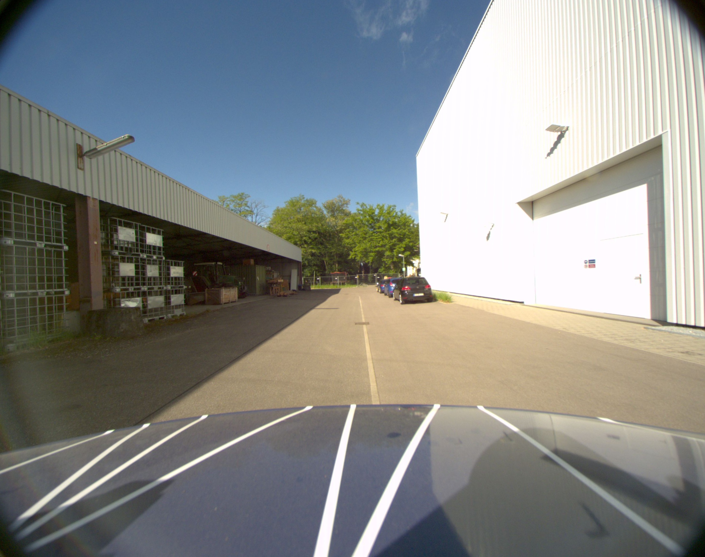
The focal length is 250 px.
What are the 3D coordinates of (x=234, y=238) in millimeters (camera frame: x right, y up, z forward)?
(-7199, 2545, 14930)

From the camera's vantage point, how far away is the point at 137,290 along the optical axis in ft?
27.7

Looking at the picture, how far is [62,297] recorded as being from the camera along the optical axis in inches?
296

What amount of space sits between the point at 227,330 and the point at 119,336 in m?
2.61

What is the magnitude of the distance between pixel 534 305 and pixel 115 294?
50.0 feet

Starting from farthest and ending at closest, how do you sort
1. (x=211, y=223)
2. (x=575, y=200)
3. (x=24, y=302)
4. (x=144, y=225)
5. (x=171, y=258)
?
(x=171, y=258)
(x=144, y=225)
(x=211, y=223)
(x=575, y=200)
(x=24, y=302)

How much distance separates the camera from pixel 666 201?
5.46 metres

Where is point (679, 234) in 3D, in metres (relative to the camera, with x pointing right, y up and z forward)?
(6.95, 0.99, 5.28)

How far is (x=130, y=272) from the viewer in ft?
26.5

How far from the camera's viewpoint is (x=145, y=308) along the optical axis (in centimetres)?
970

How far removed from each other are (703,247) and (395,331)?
6.73 meters

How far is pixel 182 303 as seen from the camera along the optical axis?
10343 millimetres

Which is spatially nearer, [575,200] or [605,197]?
[605,197]

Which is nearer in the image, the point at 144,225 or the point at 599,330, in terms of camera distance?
the point at 599,330

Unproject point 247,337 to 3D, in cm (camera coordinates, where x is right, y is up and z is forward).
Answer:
(-305, -161, 712)

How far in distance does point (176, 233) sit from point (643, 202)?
23200 mm

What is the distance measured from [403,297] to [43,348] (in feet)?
40.2

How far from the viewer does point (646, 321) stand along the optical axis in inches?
257

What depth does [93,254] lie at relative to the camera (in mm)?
6946

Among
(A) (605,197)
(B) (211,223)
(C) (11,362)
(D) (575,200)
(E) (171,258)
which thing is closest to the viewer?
(C) (11,362)

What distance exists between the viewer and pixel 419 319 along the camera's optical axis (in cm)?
954

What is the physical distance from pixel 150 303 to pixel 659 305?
49.8 ft

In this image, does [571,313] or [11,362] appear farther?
[571,313]
